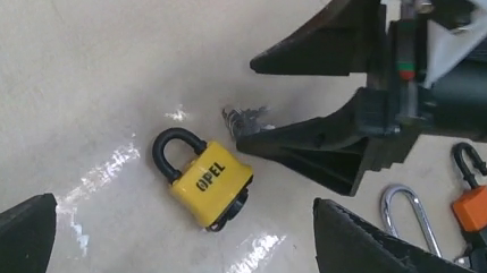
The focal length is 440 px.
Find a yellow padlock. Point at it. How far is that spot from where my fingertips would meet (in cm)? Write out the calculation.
Where the fingertips would meet: pixel (182, 208), depth ≈ 14.8 cm
Yellow padlock: pixel (211, 187), depth ≈ 28.0 cm
Forward = object depth − fingertip depth = 28.0 − 14.8 = 13.2 cm
Right of the fingertips ≈ 1.1 cm
Down from the fingertips ≈ 0.9 cm
Straight-line distance = √(forward² + right² + down²) = √(13.2² + 1.1² + 0.9²) = 13.3 cm
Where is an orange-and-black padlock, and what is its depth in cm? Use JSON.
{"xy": [486, 222], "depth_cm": 38.2}
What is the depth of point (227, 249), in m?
0.305
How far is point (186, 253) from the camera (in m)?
0.293
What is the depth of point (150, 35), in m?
0.316
